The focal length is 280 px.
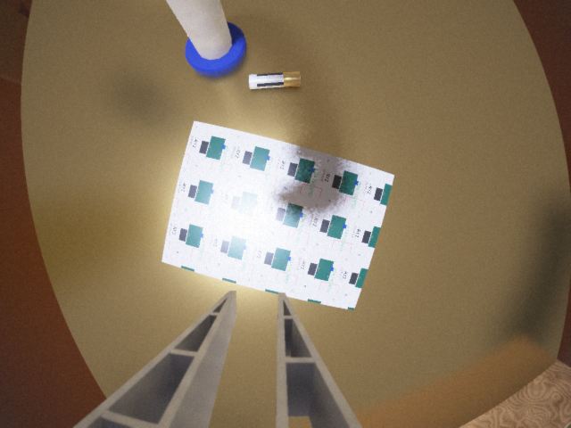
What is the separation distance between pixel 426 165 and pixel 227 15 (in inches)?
15.18

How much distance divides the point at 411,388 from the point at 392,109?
19.45 inches

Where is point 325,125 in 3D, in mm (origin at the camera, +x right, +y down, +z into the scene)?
(55, -123, 370)

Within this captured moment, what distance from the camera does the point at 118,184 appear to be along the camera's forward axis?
14.46 inches

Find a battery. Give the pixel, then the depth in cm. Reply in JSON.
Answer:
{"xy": [275, 80], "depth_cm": 34.3}

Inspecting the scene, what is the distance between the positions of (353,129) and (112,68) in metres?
0.399

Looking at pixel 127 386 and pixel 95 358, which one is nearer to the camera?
pixel 127 386

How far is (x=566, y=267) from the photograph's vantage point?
410 millimetres

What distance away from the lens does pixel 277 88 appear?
0.363 m

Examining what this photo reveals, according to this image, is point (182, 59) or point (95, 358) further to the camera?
point (95, 358)

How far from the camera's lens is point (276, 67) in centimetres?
36.0

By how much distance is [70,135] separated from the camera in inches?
14.03

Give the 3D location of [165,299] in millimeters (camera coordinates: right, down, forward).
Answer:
(-184, 131, 385)

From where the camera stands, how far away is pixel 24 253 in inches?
49.40

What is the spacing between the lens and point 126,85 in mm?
354

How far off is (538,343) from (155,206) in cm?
87.8

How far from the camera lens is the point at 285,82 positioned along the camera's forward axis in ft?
1.133

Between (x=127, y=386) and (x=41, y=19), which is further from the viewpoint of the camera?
(x=41, y=19)
